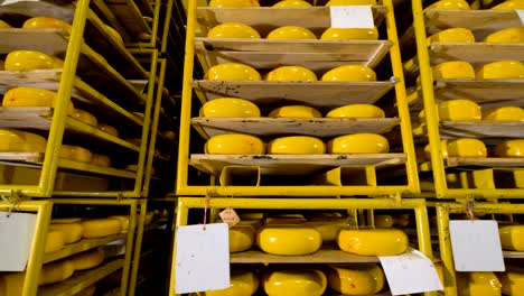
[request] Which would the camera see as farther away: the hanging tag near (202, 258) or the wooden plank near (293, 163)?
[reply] wooden plank
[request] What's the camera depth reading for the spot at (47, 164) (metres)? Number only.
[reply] 1.39
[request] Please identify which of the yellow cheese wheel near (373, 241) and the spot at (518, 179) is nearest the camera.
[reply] yellow cheese wheel near (373, 241)
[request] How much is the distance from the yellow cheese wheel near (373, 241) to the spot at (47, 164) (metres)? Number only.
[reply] 1.51
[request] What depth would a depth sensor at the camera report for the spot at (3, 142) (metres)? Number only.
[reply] 1.47
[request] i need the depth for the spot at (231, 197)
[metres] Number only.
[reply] 1.52
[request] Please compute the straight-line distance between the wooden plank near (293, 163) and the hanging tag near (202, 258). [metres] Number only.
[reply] 0.62
